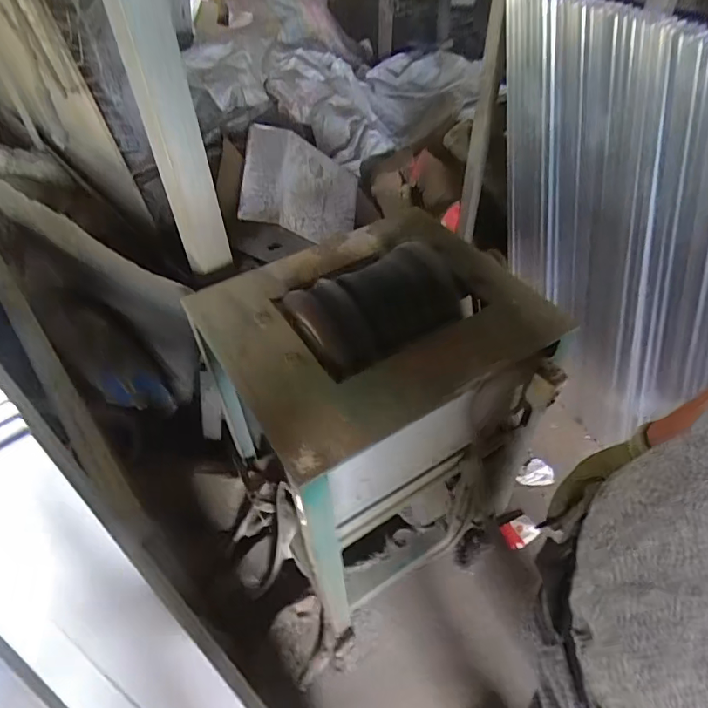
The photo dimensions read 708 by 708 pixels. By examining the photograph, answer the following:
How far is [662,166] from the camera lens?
3.850ft

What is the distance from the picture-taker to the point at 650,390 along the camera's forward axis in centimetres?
140.4

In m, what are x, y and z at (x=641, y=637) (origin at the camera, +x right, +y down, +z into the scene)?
(0.162, 0.160, 0.283)

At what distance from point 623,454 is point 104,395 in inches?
54.52

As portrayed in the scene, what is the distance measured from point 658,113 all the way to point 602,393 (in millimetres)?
802

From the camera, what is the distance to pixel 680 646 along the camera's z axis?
25.1 cm

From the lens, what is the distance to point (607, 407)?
1.568m

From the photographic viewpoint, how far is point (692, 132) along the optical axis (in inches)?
42.55

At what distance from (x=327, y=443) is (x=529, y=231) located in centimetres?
127.0

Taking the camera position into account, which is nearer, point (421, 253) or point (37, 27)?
point (421, 253)

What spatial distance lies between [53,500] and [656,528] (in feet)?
1.615

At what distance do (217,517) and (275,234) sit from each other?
989mm

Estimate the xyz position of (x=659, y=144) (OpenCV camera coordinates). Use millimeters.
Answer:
(706, -484, 1156)

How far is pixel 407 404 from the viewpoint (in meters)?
0.793

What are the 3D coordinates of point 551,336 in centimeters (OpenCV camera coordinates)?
(34.7, -3.1, 87.9)

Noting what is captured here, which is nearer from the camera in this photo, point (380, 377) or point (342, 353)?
point (380, 377)

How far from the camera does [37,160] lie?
6.744 ft

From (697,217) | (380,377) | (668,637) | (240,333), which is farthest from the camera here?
(697,217)

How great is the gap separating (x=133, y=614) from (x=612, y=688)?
463 mm

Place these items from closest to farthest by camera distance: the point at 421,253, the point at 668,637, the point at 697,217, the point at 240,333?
the point at 668,637 < the point at 240,333 < the point at 421,253 < the point at 697,217

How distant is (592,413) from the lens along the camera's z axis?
5.090 feet

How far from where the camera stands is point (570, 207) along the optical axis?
1.553 meters

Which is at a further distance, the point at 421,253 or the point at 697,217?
the point at 697,217
